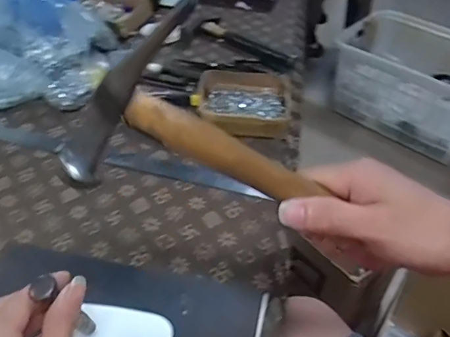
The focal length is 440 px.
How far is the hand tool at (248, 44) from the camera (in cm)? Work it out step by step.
Edge pixels: (200, 26), (294, 66)
Physical span parallel to the image plane ≈ 19.7 cm
Span in the image = √((294 − 200)² + (66 − 26)²) = 102 px
Distance = focal length × physical span / span in the image = 440 × 19.7 / 102 = 85.0 cm
